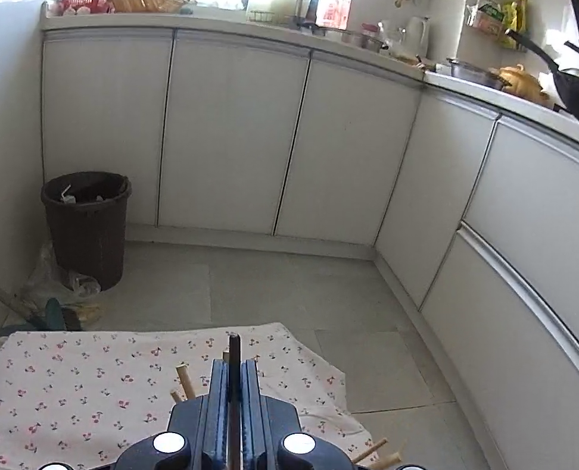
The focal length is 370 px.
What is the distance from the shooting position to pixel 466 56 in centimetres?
131.1

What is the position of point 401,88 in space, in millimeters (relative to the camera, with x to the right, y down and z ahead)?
(383, -490, 1122)

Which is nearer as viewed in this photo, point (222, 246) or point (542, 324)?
point (542, 324)

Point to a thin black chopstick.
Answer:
(233, 406)

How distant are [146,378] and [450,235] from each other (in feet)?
2.872

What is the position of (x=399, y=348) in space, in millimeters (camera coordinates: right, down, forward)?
(343, 333, 1051)

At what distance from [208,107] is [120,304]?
0.629 m

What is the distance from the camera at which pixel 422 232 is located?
3.678 ft

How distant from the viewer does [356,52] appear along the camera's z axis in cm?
102.7

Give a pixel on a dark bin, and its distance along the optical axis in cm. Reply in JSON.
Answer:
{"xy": [85, 226], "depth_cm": 82.8}

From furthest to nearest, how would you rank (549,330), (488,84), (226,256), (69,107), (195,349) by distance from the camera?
1. (226,256)
2. (488,84)
3. (69,107)
4. (549,330)
5. (195,349)

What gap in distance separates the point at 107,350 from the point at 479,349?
2.751 ft

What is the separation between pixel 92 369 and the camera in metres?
0.435

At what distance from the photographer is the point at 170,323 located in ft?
3.037

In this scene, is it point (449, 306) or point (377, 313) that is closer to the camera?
point (449, 306)

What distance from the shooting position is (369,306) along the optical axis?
1212 mm

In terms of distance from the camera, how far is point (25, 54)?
71.0 cm

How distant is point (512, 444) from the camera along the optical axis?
24.63 inches

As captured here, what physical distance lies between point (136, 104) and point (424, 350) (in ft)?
3.761
